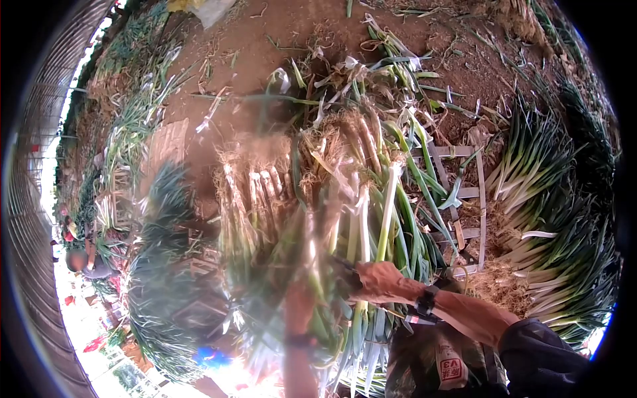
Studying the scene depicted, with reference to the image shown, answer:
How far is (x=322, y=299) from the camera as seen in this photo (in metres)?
0.512

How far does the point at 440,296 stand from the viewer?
0.297 meters

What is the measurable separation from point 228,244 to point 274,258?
294mm

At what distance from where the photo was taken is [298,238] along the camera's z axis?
61.0 centimetres

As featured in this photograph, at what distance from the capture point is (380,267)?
1.337 feet

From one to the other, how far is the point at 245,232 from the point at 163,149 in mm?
1390

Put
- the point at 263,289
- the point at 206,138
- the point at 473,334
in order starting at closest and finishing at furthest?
the point at 473,334 < the point at 263,289 < the point at 206,138

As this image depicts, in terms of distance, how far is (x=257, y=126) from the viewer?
1.070 meters

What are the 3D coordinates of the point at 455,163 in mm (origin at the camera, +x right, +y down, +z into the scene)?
(722, -233, 888)

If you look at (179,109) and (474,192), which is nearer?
(474,192)

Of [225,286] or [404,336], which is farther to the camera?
[225,286]

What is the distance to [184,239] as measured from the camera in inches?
44.68

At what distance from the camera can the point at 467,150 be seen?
25.33 inches

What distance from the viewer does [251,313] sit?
22.53 inches

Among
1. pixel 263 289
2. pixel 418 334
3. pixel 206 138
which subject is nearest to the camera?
pixel 418 334

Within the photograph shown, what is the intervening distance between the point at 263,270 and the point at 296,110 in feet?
2.751

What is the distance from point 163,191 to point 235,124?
78.5cm

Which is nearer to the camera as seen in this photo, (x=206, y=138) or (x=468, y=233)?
(x=468, y=233)

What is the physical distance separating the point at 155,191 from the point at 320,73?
149.6cm

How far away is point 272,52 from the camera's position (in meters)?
1.029

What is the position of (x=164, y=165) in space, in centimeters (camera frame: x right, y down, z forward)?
(-128.3, -34.7, 132.2)

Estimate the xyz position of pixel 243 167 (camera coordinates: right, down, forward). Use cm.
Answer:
(-25.1, -13.3, 64.0)

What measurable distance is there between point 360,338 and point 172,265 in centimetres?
121.9
